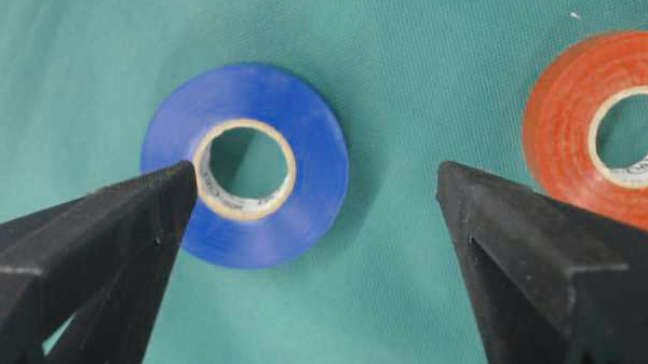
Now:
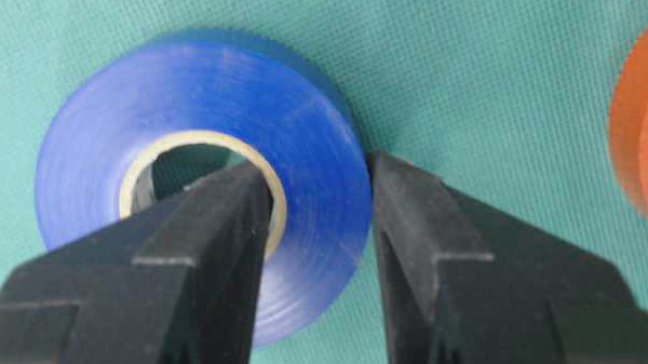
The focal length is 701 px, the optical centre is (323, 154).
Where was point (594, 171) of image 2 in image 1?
[511, 160]
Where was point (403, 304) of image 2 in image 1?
on the gripper
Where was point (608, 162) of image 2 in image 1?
[520, 154]
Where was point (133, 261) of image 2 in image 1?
on the gripper
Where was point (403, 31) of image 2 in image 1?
[391, 62]
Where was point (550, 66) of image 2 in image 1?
[483, 89]
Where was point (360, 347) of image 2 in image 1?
[352, 274]
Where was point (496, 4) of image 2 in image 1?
[450, 48]
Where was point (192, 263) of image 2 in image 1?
on the gripper
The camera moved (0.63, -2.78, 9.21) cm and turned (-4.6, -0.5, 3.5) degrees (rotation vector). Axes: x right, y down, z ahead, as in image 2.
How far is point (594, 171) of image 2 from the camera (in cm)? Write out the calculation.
Match in image 1: (511, 160)
Lens distortion: small
With the camera's turn undone = (511, 160) rotated by (4.6, 0.5, -3.5) degrees = (516, 92)
Parallax in y = 92 - 171 = -79 px
Pixels from centre = 92 - 154 = -62 px
Depth = (focal length × move down - pixels from centre × move ahead) / parallax = (701 × (-2.78) - (-62) × 9.21) / (-79) = (-1948.78 - (-571.02)) / (-79) = -1377.76 / (-79) = 17.4 cm
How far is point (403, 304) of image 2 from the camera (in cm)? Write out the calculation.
Match in image 1: it moves with the camera, so can't triangulate
Depth ≈ 12.3 cm
